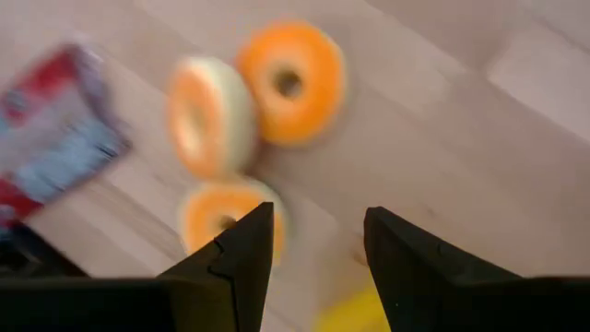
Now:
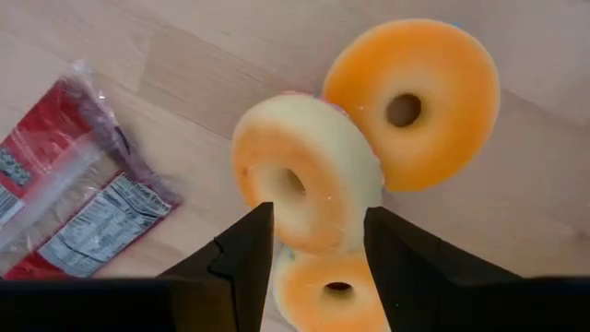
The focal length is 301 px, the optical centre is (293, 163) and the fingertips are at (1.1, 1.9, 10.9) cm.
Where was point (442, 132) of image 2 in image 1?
[306, 101]
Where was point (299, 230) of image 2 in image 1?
[198, 158]
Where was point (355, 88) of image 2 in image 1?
[254, 62]
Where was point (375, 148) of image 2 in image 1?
[262, 105]
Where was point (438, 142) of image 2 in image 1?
[303, 107]
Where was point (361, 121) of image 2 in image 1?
[255, 85]
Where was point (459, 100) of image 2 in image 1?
[318, 78]
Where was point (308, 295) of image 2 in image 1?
[203, 224]
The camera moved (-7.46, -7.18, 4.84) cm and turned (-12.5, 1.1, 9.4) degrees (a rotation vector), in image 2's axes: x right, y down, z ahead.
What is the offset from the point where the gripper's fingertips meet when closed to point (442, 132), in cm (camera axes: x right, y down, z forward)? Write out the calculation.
Match in image 1: (306, 101)
Lens distortion: small
Without the rotation = (306, 101) rotated by (12.5, -1.1, -9.4) degrees = (284, 28)
Disparity in x = 284 - 442 = -158 px
Pixels from centre = 284 - 293 = -9 px
Depth = (focal length * move right - pixels from centre * move ahead) / disparity = (301 * (-7.46) - (-9) * 4.84) / (-158) = (-2245.46 - (-43.56)) / (-158) = -2201.9 / (-158) = 13.9 cm
Right of the camera = (x - centre x) * depth / focal length = (442 - 293) * 13.9 / 301 = 6.9 cm
Down from the camera = (y - centre y) * depth / focal length = (132 - 163) * 13.9 / 301 = -1.4 cm
Offset = (right, down, depth) - fingertips = (6.9, -1.4, 13.9) - (1.1, 1.9, 10.9) = (5.8, -3.3, 3.0) cm
Between the fingers? no
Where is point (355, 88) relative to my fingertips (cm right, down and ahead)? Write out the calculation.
Match in image 1: (254, 62)
Lens distortion: small
Without the rotation = (254, 62) rotated by (12.5, -1.1, -9.4) degrees = (220, -9)
Disparity in x = 220 - 355 = -135 px
Pixels from centre = 220 - 293 = -73 px
Depth = (focal length * move right - pixels from centre * move ahead) / disparity = (301 * (-7.46) - (-73) * 4.84) / (-135) = (-2245.46 - (-353.32)) / (-135) = -1892.14 / (-135) = 14.0 cm
Right of the camera = (x - centre x) * depth / focal length = (355 - 293) * 14.0 / 301 = 2.9 cm
Down from the camera = (y - centre y) * depth / focal length = (88 - 163) * 14.0 / 301 = -3.5 cm
Offset = (right, down, depth) - fingertips = (2.9, -3.5, 14.0) - (1.1, 1.9, 10.9) = (1.8, -5.4, 3.1) cm
Between the fingers? no
